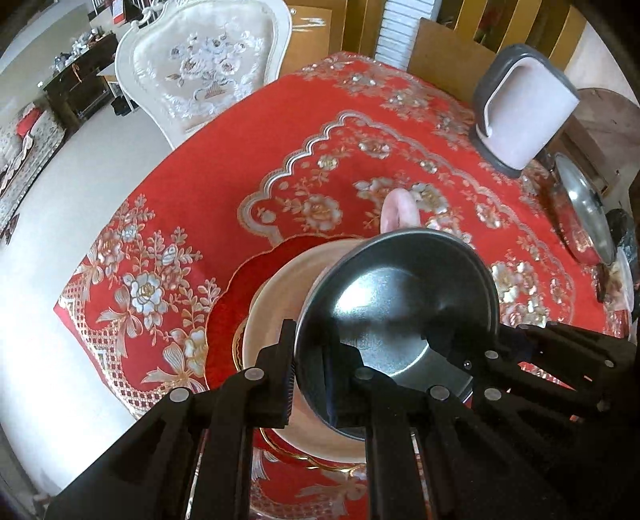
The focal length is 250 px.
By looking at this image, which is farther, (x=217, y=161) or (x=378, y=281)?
(x=217, y=161)

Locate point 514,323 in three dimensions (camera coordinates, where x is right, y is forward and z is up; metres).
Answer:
(0.278, 0.239, -0.082)

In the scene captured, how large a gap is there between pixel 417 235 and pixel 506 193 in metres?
0.39

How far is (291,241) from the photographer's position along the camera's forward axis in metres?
0.22

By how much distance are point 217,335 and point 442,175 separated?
0.36 meters

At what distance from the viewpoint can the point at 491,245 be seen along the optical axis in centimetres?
27.7

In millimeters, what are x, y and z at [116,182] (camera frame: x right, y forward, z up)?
(-1315, 1252, 551)

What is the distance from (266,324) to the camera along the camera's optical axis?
14.1cm

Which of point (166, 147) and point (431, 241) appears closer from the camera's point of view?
point (431, 241)

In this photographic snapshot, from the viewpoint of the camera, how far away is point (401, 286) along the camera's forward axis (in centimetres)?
13.1

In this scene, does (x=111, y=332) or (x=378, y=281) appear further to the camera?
(x=111, y=332)

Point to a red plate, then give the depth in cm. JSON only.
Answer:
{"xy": [227, 316], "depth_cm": 19.0}

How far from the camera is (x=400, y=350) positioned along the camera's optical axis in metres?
0.13

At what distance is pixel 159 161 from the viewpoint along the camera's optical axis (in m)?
1.30

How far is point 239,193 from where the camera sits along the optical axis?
289 mm

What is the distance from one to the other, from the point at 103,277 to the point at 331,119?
1.346 ft

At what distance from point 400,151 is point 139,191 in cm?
39.5

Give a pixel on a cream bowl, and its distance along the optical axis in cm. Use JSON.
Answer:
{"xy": [276, 304], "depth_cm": 14.5}

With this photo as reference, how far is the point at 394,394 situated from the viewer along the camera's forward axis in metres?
0.07
